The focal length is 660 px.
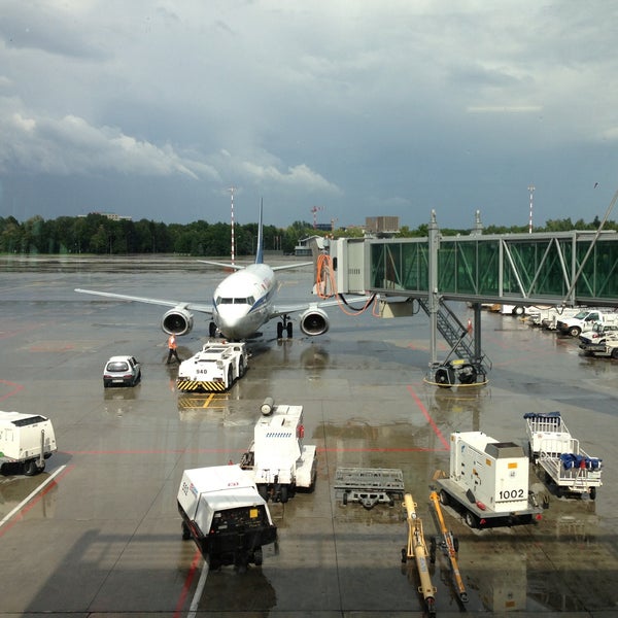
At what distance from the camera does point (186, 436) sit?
82.7ft

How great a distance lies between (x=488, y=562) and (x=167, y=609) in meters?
7.24

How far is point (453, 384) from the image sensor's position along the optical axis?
110 feet

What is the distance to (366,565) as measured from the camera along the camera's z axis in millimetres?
15141

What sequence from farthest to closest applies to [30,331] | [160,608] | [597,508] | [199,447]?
[30,331]
[199,447]
[597,508]
[160,608]

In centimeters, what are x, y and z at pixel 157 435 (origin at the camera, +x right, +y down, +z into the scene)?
(-583, 484, 2538)

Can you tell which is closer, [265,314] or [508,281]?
[508,281]

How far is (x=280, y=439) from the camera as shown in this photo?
63.2ft

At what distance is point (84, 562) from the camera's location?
602 inches

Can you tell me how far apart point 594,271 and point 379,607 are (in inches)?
583

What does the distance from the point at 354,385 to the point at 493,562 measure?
1857 cm

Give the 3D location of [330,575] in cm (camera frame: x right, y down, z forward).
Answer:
(47, 593, 1474)

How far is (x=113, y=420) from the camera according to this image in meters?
27.5

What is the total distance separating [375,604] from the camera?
44.4ft

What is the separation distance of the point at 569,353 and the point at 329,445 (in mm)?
24619

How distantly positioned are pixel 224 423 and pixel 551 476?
12.9m

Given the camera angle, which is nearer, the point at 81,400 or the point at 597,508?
the point at 597,508

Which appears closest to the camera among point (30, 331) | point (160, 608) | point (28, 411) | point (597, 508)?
point (160, 608)

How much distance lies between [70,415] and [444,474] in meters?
16.4

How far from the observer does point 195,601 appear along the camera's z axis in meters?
13.6

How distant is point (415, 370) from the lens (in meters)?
37.4

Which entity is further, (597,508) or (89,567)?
(597,508)

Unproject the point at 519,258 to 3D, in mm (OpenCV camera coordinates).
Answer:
(8492, -2055, 26672)
